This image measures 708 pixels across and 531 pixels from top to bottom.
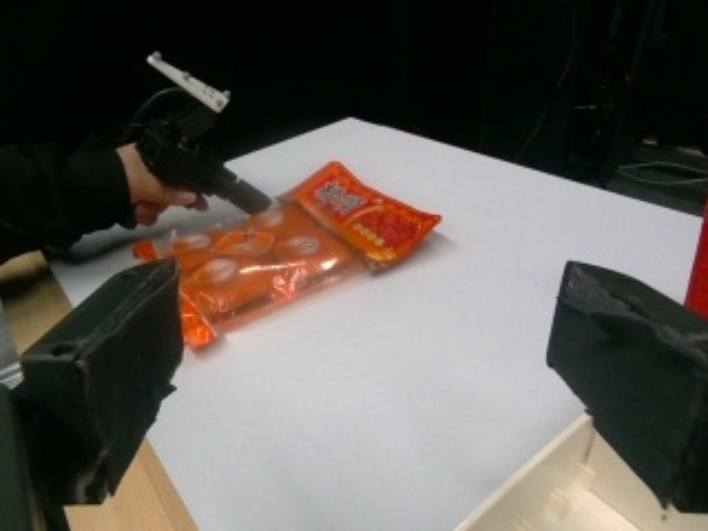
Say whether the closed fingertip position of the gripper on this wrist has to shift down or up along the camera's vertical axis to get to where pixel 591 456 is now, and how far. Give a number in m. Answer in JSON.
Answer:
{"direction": "down", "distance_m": 0.089}

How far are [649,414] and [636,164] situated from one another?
2226 mm

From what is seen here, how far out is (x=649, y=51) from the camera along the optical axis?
4.666 feet

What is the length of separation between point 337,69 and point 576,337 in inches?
62.21

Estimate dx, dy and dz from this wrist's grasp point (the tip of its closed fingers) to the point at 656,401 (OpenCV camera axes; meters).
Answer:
(0.044, 0.013, -0.040)

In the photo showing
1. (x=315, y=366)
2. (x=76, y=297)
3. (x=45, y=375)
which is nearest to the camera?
(x=45, y=375)

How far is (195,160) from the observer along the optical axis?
0.44 meters

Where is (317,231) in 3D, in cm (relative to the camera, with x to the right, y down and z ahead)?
(-3.6, -3.3, 46.2)

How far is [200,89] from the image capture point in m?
0.42

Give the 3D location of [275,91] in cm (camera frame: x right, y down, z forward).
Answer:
(-23.5, -51.6, 141.2)

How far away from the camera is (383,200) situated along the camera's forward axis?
1.666 feet

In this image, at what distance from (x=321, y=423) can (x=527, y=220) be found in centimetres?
30.7

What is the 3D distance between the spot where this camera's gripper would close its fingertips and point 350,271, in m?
0.32

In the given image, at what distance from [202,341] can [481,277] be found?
236 mm

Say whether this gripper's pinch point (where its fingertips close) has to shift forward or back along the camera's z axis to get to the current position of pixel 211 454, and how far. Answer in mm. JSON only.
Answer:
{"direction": "forward", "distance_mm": 173}

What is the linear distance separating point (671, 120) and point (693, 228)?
75.61 inches

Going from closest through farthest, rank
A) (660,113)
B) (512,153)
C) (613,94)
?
(512,153) < (613,94) < (660,113)

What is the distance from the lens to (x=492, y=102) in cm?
153.5

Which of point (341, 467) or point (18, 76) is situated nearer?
point (341, 467)

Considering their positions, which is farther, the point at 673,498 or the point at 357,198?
the point at 357,198

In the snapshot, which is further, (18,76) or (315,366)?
(18,76)

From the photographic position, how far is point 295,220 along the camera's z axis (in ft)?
1.58

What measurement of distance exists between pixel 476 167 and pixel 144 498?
1.654ft

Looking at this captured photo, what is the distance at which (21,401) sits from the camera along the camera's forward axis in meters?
0.06

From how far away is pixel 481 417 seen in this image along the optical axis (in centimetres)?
30.2

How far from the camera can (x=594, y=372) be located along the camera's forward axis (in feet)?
0.28

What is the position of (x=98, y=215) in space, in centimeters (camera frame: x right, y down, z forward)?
(-23.6, -4.6, 42.7)
